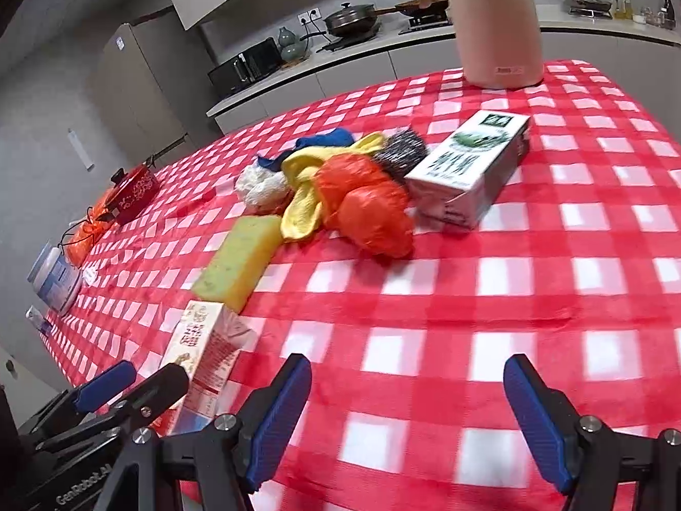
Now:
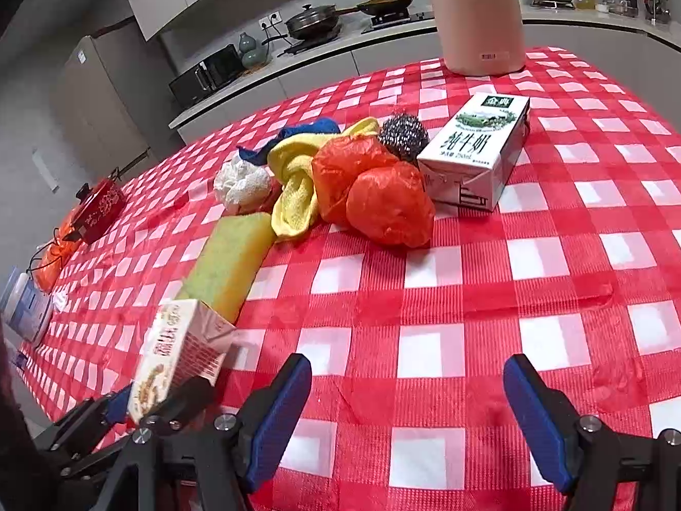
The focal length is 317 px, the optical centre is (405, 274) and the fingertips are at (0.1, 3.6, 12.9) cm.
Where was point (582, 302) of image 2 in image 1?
[539, 323]
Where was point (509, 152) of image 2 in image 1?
[497, 172]
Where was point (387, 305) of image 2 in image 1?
[364, 308]
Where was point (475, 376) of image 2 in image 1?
[430, 380]
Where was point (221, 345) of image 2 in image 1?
[238, 341]
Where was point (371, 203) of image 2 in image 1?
[355, 218]
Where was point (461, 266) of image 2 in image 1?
[434, 278]
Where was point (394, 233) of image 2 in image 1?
[374, 246]
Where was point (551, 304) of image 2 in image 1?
[508, 322]
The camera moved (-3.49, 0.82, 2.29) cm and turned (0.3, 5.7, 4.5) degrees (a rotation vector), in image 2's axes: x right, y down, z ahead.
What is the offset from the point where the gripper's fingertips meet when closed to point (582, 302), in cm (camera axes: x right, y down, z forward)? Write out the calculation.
In image 1: (539, 323)
Lens distortion: too large to triangulate
Depth ≈ 15.3 cm
Right of the camera ≈ 9.6 cm
Down from the camera ≈ 1.6 cm
From the fingertips = (right, down, depth) - fingertips = (9.6, 1.6, 15.3) - (0.1, 3.6, 12.9) = (9.5, -2.0, 2.4) cm
Between the fingers? no
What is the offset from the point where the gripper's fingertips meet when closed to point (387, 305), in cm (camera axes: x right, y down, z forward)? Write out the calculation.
In image 1: (364, 308)
Lens distortion: small
With the camera's turn undone = (364, 308) rotated by (-0.3, -5.7, -4.5) degrees = (334, 315)
Parallax in x = 334 - 387 = -53 px
Pixels from centre = 334 - 405 = -71 px
Depth = (focal length · move right - pixels from centre · move ahead) / parallax = (317 · (-3.49) - (-71) · 2.29) / (-53) = (-1106.33 - (-162.59)) / (-53) = -943.74 / (-53) = 17.8 cm
Right of the camera = (x - centre x) · depth / focal length = (387 - 405) · 17.8 / 317 = -1.0 cm
Down from the camera = (y - centre y) · depth / focal length = (305 - 274) · 17.8 / 317 = 1.7 cm
From the fingertips = (right, down, depth) - fingertips = (-1.0, 1.7, 17.8) - (0.1, 3.6, 12.9) = (-1.1, -1.9, 4.9) cm
Between the fingers? no
